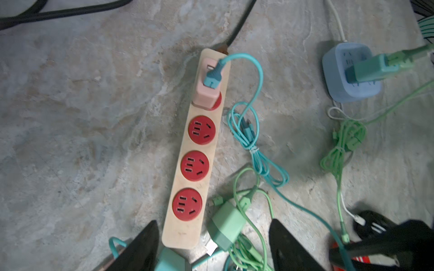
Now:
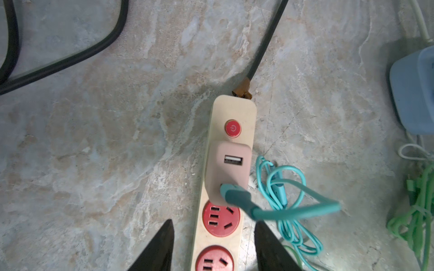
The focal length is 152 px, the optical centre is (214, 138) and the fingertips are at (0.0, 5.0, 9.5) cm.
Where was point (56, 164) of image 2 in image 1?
[71, 86]
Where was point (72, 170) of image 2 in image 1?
[84, 92]
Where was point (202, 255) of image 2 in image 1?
[186, 157]
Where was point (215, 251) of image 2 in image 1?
[195, 153]
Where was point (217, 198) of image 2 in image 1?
[200, 111]
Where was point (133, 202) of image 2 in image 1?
[132, 123]
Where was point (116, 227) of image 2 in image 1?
[116, 140]
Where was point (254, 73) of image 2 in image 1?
[231, 43]
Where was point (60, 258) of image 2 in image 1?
[65, 160]
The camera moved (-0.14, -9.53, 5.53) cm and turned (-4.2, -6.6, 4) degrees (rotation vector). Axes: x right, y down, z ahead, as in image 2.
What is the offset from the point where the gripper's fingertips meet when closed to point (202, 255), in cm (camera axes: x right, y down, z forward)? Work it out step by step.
In image 1: (186, 157)
Lens distortion: small
Corrected for the turn = (186, 157) rotated by (4.2, 6.6, -4) degrees = (205, 147)
Disparity in y = 147 - 255 = -108 px
Pixels from centre = 147 - 138 = 9 px
Depth = (focal length · move down - pixels from centre · move ahead) / disparity = (152 · (-9.53) - 9 · 5.53) / (-108) = (-1448.56 - 49.77) / (-108) = -1498.33 / (-108) = 13.9 cm
Right of the camera ≈ -1.0 cm
Down from the camera ≈ 10.1 cm
Offset = (right, down, depth) - fingertips = (-1.0, 10.1, 13.9) - (0.0, 5.0, 9.5) = (-1.0, 5.1, 4.4) cm
Is that point where the fingertips would close? no
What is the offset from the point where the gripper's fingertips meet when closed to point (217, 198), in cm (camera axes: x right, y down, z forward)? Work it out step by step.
In image 1: (200, 111)
Lens distortion: small
Corrected for the turn = (200, 111) rotated by (4.2, 6.6, -4) degrees = (215, 100)
Disparity in y = 100 - 198 = -98 px
Pixels from centre = 100 - 138 = -38 px
Depth = (focal length · move down - pixels from centre · move ahead) / disparity = (152 · (-9.53) - (-38) · 5.53) / (-98) = (-1448.56 - (-210.14)) / (-98) = -1238.42 / (-98) = 12.6 cm
Right of the camera ≈ 0.3 cm
Down from the camera ≈ 4.7 cm
Offset = (right, down, depth) - fingertips = (0.3, 4.7, 12.6) - (0.0, 5.0, 9.5) = (0.3, -0.3, 3.1) cm
Is that point where the fingertips would close? no
